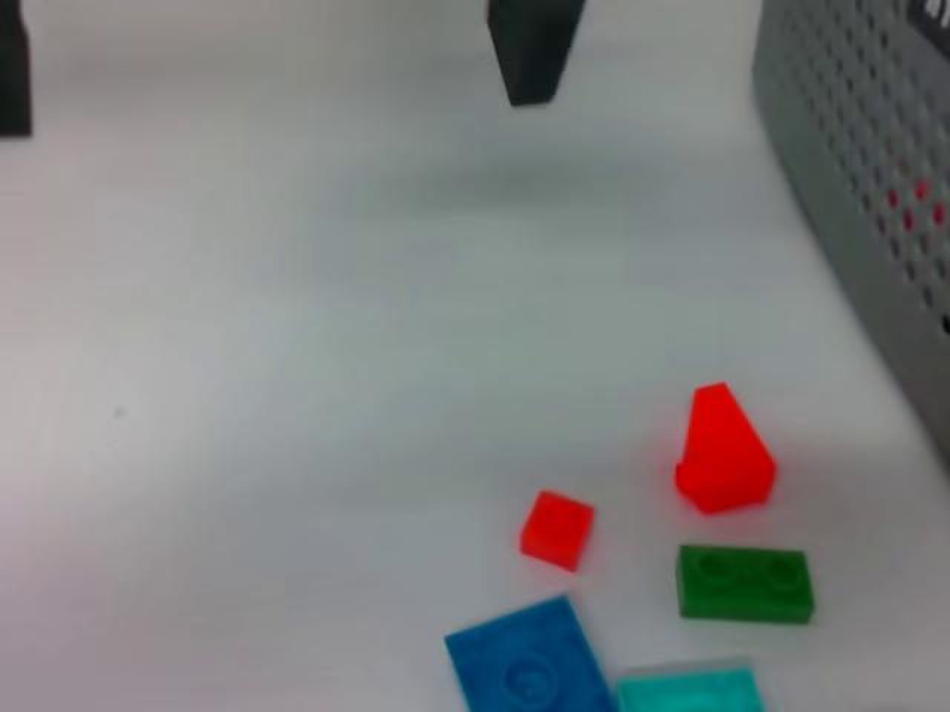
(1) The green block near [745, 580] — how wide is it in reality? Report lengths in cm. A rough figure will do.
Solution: 2 cm
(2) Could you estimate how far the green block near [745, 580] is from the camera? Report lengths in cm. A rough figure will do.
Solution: 22 cm
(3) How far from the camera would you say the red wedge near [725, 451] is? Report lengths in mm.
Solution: 240 mm
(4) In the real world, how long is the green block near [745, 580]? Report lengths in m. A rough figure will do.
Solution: 0.03 m
